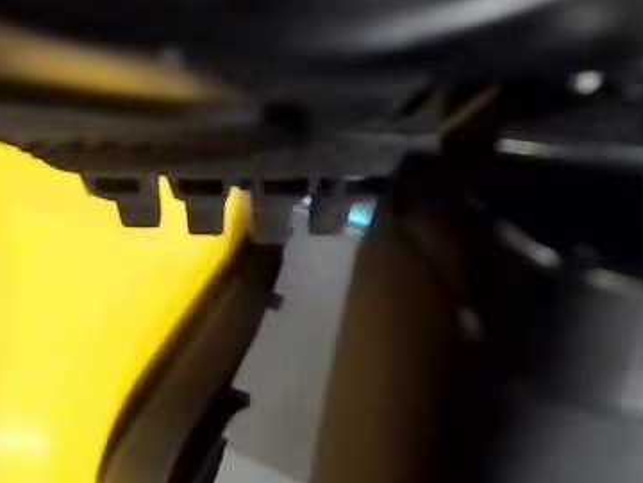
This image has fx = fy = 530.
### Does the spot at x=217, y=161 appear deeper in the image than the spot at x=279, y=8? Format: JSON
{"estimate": true}

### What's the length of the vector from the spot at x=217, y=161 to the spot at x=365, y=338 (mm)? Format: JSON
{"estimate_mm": 32}

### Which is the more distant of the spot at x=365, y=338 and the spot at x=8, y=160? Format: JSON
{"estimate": "spot at x=8, y=160"}

